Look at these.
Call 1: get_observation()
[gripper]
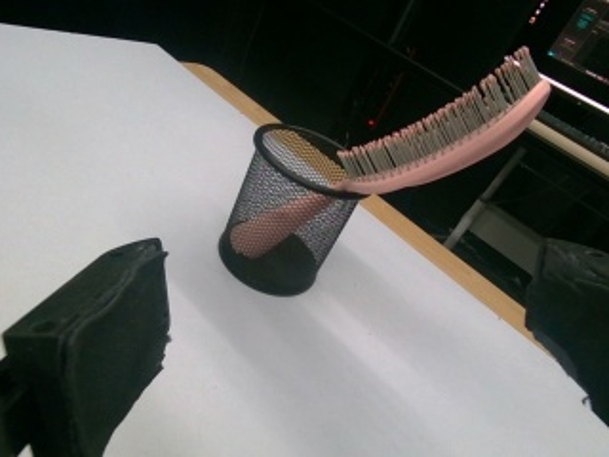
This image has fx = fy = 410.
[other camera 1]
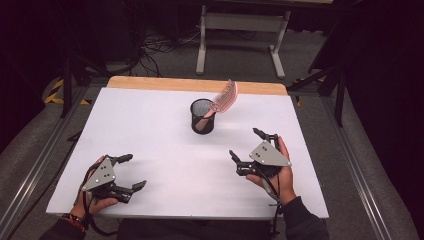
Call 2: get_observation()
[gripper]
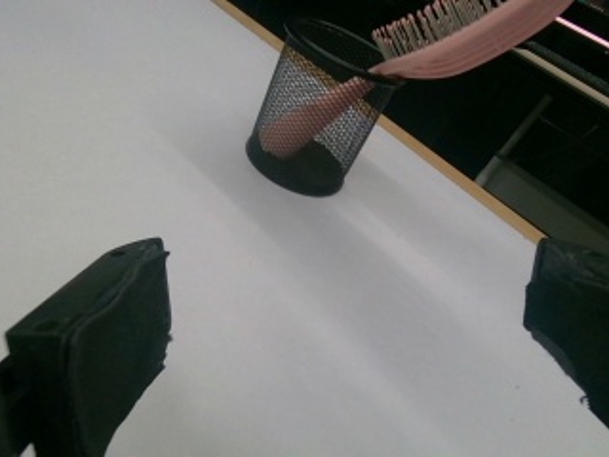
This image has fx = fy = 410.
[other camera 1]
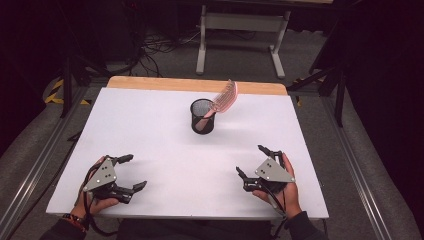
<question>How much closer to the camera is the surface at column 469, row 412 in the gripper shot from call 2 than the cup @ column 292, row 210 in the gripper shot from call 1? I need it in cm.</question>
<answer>5.6 cm</answer>
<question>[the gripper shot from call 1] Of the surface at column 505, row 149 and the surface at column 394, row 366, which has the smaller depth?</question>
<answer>the surface at column 394, row 366</answer>
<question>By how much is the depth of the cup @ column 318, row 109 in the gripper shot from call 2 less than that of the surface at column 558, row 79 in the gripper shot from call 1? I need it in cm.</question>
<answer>109.7 cm</answer>
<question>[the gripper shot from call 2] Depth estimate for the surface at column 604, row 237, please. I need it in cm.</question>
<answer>147.5 cm</answer>
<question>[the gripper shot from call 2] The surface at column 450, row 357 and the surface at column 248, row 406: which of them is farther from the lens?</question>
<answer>the surface at column 450, row 357</answer>
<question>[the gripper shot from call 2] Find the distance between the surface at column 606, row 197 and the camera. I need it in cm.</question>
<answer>149.3 cm</answer>
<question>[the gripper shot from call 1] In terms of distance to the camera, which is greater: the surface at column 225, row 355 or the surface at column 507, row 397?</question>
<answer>the surface at column 507, row 397</answer>
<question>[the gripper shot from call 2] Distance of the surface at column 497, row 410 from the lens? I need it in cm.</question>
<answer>22.2 cm</answer>
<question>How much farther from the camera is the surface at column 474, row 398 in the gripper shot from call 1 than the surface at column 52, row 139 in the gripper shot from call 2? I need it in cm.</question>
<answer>6.2 cm</answer>
